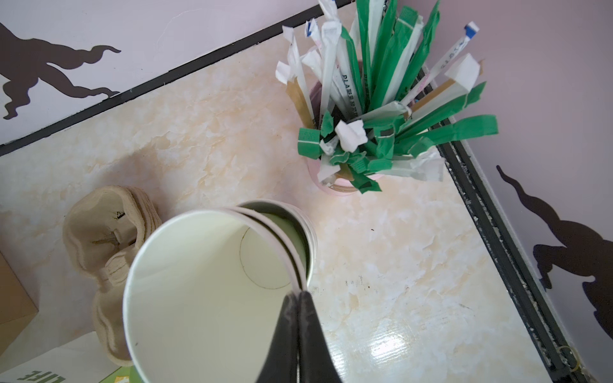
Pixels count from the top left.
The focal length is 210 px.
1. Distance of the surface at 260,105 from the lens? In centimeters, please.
37.7 cm.
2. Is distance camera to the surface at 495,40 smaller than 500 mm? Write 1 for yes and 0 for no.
1
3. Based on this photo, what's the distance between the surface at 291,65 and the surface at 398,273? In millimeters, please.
301 mm.
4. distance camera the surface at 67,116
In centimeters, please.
43.1 cm.
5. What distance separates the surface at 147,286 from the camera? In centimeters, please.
11.2 cm.
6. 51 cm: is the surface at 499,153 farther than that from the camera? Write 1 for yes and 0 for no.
0
